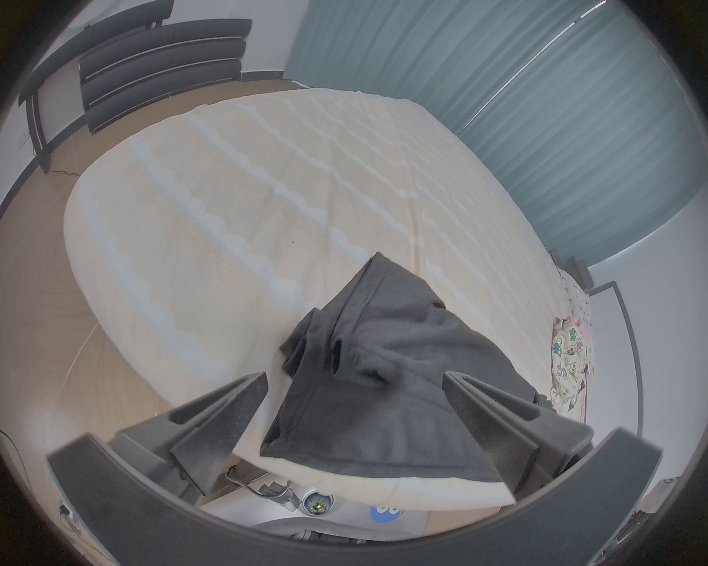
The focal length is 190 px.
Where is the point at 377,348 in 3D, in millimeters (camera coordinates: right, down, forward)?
(19, 51, 144)

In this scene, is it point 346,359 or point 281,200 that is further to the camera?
point 281,200

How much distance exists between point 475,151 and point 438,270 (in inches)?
59.23

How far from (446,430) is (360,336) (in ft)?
0.46

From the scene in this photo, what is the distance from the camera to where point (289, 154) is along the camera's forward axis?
20.3 cm

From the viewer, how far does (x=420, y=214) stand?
0.872 feet

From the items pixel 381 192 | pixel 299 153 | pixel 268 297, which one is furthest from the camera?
pixel 381 192

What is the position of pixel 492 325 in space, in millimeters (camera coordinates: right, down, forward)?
(220, 67, 257)

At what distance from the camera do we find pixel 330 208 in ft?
0.64

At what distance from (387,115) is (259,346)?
2.047 ft

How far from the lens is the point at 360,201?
0.22m

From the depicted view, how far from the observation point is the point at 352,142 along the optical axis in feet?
0.91

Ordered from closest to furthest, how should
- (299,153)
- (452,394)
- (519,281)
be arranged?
1. (452,394)
2. (299,153)
3. (519,281)

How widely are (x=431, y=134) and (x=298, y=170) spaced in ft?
2.18

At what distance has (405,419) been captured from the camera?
0.454 feet

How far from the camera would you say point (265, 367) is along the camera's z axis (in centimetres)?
11.5

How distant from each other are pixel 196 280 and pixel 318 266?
9.6 cm

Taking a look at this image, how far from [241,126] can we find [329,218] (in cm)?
18.3

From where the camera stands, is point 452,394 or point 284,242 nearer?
point 452,394

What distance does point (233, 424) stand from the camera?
60mm

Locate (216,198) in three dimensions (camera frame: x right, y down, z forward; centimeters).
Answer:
(-12.3, -7.6, 14.1)

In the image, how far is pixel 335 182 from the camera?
21.7cm

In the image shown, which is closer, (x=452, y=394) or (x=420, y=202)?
(x=452, y=394)
